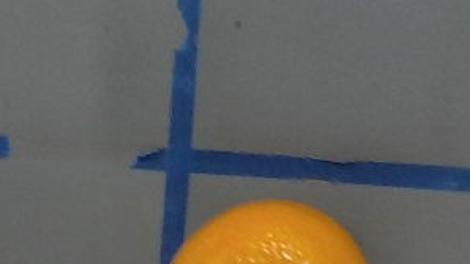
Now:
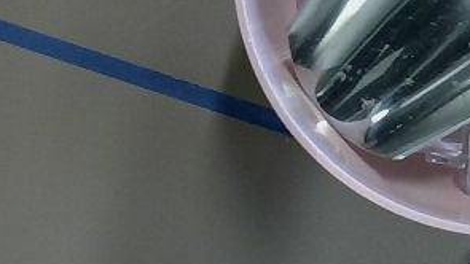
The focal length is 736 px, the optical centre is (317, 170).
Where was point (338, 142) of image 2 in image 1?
out of view
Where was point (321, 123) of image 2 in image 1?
out of view
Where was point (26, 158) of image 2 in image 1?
out of view
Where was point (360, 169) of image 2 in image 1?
out of view
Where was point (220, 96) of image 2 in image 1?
out of view
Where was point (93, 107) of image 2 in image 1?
out of view
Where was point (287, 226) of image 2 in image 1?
out of view
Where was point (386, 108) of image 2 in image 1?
out of view
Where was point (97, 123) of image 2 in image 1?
out of view
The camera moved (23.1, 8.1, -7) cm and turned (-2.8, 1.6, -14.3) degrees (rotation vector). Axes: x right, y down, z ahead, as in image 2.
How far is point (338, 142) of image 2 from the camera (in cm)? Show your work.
In image 1: out of view, so can't triangulate
Depth ≈ 29.6 cm
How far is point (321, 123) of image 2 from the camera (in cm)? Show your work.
In image 1: out of view, so can't triangulate
Depth ≈ 29.7 cm
